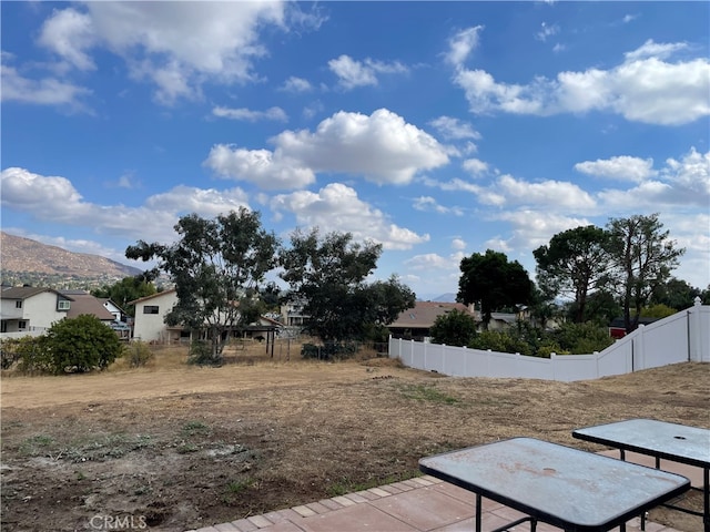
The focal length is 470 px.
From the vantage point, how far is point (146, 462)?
4758 millimetres

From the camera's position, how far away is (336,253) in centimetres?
3058

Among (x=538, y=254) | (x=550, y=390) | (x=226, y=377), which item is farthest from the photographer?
(x=538, y=254)

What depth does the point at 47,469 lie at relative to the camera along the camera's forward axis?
459 centimetres

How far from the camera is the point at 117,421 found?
712 cm

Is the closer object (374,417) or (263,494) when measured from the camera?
(263,494)

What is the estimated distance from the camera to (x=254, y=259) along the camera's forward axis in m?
28.0

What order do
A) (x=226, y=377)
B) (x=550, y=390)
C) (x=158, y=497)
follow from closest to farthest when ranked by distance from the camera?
(x=158, y=497), (x=550, y=390), (x=226, y=377)

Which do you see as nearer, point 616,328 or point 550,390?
point 550,390

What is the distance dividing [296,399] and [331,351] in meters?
21.0

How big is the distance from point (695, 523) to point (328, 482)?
2763mm

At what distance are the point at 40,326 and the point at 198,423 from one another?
43110 mm

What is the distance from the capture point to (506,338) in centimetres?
2228

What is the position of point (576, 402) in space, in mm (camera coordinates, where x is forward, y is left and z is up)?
(8797, -4126, -2554)

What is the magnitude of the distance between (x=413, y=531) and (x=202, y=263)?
25762 millimetres

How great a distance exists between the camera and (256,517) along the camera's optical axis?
3309 mm

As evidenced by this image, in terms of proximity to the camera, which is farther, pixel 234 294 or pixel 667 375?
pixel 234 294

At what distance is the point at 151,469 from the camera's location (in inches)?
179

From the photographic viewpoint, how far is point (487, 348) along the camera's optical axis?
21891 millimetres

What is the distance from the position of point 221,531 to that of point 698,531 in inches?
127

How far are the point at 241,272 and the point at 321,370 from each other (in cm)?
838

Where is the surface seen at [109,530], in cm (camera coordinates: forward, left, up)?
(316, 164, -177)

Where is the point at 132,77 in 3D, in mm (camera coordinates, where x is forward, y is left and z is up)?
(12344, 5819, 4948)
